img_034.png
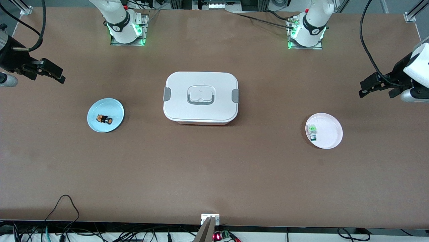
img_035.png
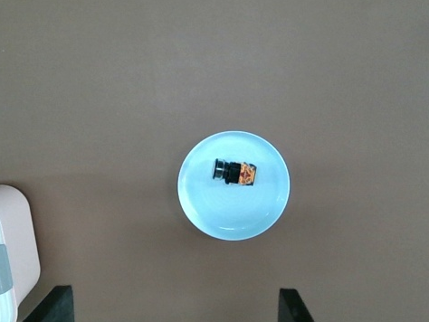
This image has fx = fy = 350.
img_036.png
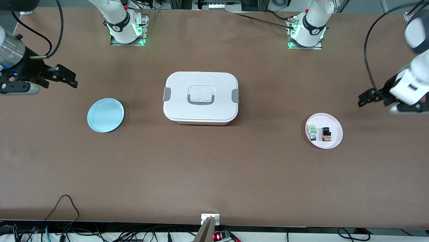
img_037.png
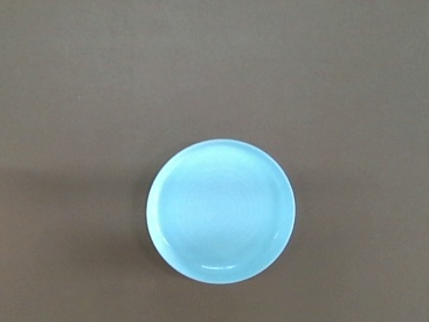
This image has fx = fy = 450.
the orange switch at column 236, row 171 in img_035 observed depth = 0.571 m
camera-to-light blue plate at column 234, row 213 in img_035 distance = 0.604 m
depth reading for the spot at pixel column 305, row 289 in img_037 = 0.610 m
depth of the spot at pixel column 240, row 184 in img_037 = 0.581 m
